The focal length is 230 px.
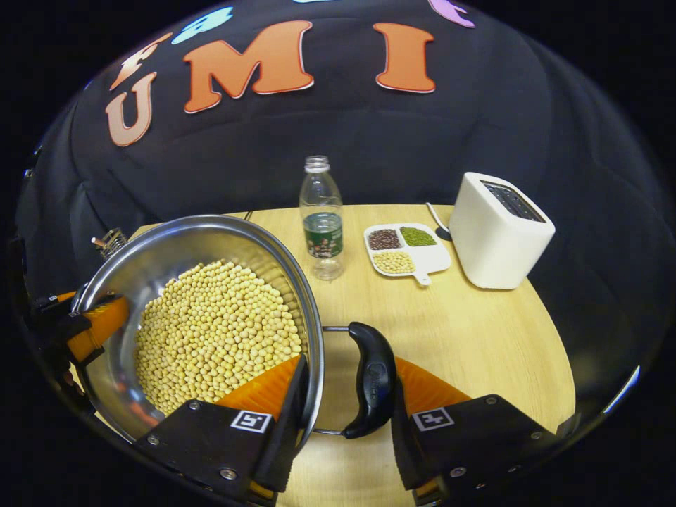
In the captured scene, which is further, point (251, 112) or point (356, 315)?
point (251, 112)

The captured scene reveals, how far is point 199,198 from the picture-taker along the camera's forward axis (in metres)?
0.613

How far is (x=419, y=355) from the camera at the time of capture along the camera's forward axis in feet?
0.899

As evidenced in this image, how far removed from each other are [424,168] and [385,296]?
458mm

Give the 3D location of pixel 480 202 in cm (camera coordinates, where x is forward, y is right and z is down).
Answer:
(33.2, 23.9, -10.4)

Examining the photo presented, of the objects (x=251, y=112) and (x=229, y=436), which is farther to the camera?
(x=251, y=112)

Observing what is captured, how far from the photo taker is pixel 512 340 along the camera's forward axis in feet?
0.861

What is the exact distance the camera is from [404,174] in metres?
0.617

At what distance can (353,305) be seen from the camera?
1.178ft

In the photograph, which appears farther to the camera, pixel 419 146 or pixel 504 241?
pixel 419 146

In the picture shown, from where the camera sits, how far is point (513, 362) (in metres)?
0.230

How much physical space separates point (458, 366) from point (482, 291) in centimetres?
17.2

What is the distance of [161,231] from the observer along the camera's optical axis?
20.1 cm

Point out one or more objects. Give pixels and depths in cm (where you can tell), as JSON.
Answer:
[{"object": "water bottle", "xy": [322, 215]}, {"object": "white toaster", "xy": [500, 232], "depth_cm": 27.9}, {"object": "black cloth wall", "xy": [282, 155], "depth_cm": 58.2}]

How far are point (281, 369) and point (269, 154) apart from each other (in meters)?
0.630

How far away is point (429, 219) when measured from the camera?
559 millimetres

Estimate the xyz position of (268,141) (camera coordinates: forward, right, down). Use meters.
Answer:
(0.551, -0.185, -0.352)

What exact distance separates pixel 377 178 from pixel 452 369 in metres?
0.568
